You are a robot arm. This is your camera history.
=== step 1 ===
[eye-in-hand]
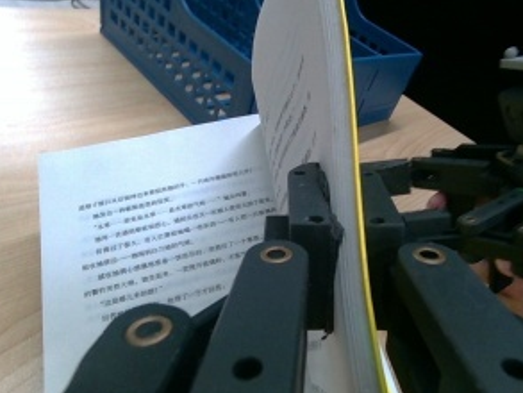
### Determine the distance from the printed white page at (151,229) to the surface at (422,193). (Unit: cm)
roughly 27.5 centimetres

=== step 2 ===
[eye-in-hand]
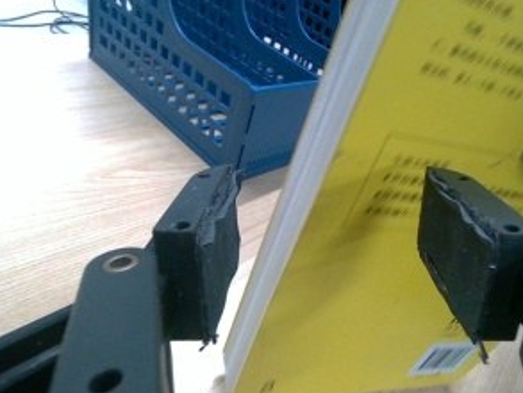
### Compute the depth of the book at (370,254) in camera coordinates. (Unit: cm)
roughly 13.5 centimetres

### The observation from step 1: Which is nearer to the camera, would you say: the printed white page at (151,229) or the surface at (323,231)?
the surface at (323,231)

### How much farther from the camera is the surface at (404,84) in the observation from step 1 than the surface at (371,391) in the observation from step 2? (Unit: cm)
23.6 centimetres

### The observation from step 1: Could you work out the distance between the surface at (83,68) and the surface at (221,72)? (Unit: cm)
roughly 15.8 centimetres

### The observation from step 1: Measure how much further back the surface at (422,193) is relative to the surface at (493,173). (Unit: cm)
roughly 16.9 centimetres

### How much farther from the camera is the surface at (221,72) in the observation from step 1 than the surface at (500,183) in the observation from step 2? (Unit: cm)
19.3 centimetres

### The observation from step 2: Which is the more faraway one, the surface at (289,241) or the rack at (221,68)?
the rack at (221,68)

